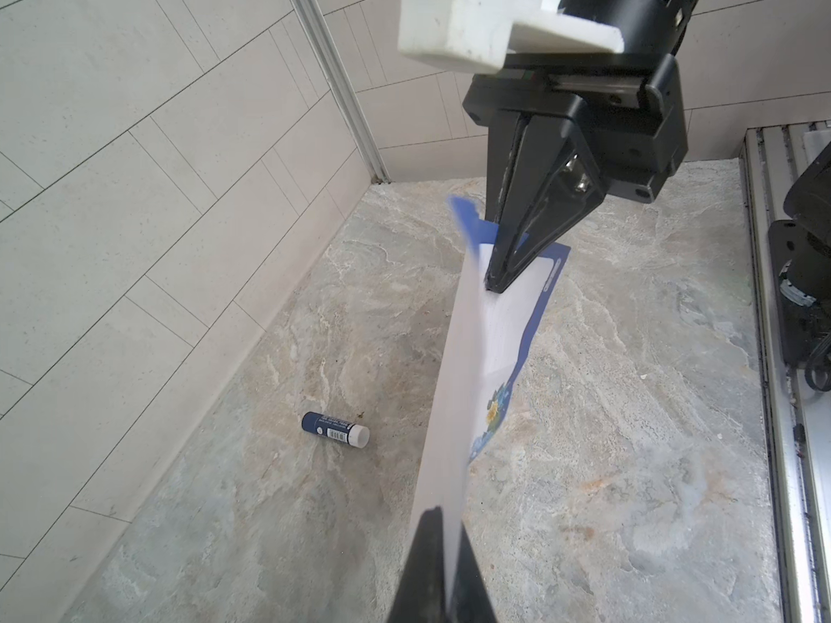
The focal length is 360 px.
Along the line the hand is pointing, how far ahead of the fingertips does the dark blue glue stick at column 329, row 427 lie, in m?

The forward distance from the fingertips along the approach axis to the dark blue glue stick at column 329, row 427 is 0.303 meters.

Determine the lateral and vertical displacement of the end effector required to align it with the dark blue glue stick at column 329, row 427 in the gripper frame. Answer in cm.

The in-plane displacement from the gripper axis to the dark blue glue stick at column 329, row 427 amounts to 13.3 centimeters to the left and 23.8 centimeters down.

